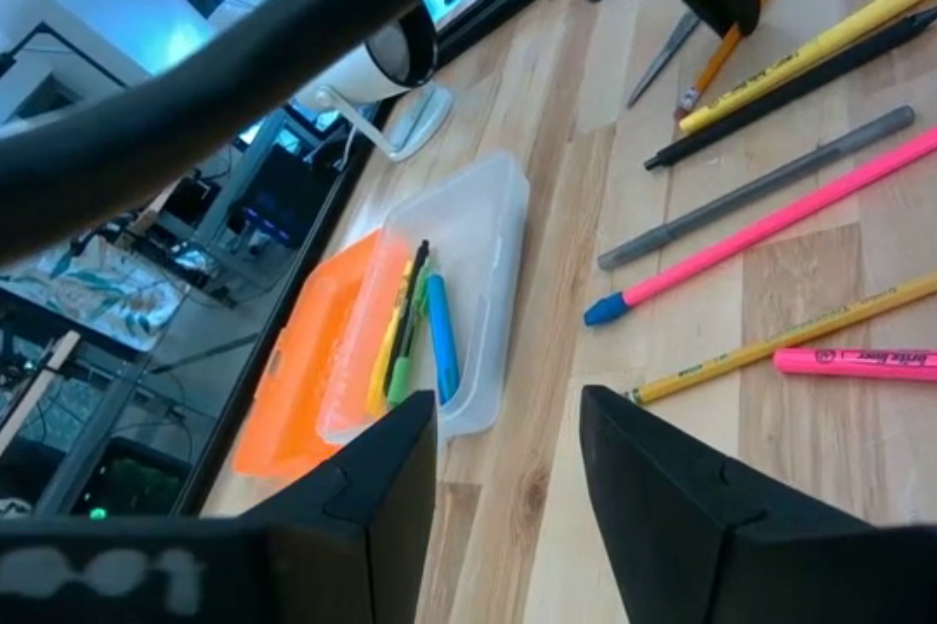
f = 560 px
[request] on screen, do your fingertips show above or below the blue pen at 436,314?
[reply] Below.
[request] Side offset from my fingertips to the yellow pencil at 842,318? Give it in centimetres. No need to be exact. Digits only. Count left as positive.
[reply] -13
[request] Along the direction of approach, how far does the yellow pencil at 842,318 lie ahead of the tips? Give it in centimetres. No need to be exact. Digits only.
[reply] 10
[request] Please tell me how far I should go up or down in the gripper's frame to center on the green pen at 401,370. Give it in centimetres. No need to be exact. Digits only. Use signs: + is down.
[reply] 11
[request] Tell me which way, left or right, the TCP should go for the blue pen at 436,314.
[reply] left
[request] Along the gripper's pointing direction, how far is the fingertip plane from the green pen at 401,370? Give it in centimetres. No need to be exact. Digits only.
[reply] 25
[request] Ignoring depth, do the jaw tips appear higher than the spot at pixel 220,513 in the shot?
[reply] Yep.
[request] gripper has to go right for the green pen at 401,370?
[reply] Nope.
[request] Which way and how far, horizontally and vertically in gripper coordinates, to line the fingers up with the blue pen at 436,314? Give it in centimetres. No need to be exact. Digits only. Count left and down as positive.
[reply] [3, 7]
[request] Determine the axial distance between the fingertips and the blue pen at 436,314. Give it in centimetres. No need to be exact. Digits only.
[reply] 27
